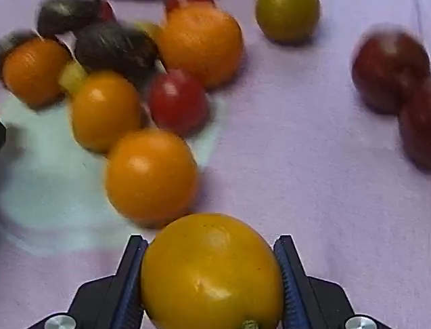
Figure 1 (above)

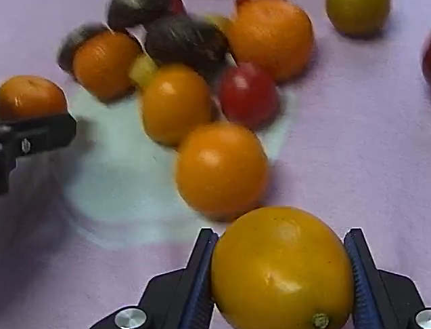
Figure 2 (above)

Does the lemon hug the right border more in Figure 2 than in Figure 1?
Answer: Yes.
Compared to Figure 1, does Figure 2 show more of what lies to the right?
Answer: No.
